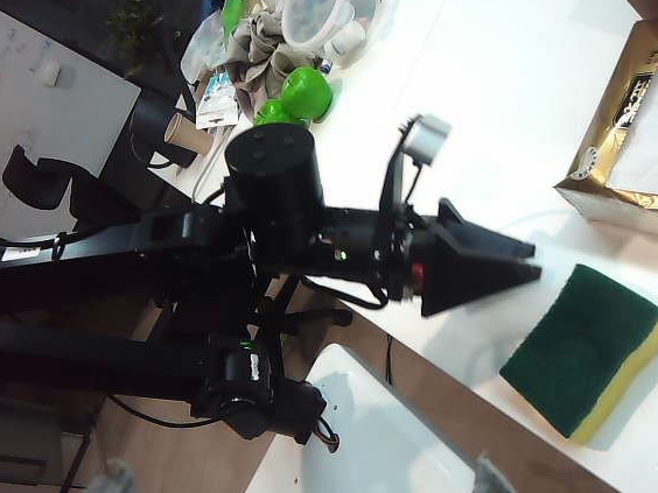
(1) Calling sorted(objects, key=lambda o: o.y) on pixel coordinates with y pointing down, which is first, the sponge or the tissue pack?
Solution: The tissue pack.
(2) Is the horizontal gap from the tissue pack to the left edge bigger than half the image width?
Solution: Yes.
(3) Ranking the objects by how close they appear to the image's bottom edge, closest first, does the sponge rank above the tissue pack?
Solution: Yes.
